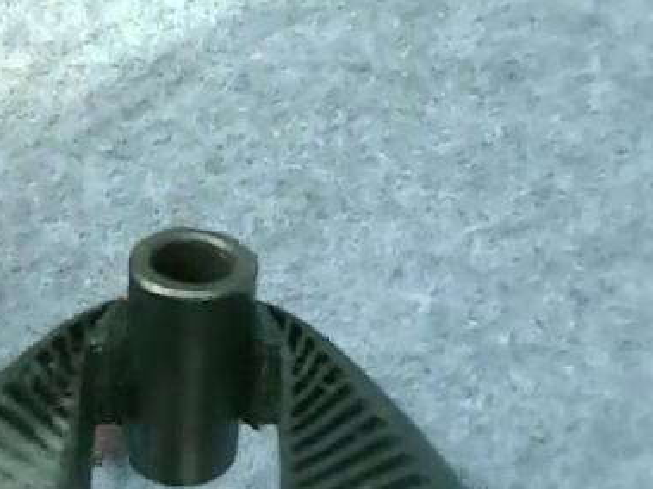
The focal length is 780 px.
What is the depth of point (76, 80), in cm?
18.6
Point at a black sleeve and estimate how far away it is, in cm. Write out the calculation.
Position in the image: (186, 369)
Endpoints: (167, 484), (206, 231)
Span in pixels = √((206 - 167)² + (484 - 231)²) = 256 px
Physical span ≈ 3.9 cm
Depth = focal length · physical span / span in pixels = 780 · 3.9 / 256 = 11.9 cm
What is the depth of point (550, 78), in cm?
17.2
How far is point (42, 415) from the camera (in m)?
0.097
